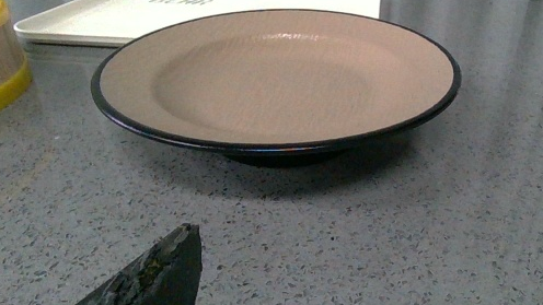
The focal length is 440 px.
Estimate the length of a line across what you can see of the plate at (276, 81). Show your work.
True size ≈ 20.1 cm
Edges: (91, 88), (459, 88)
Apparent size = 459 - 91 = 368 px
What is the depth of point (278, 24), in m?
0.353
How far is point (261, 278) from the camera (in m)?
0.186
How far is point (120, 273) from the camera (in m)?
0.080
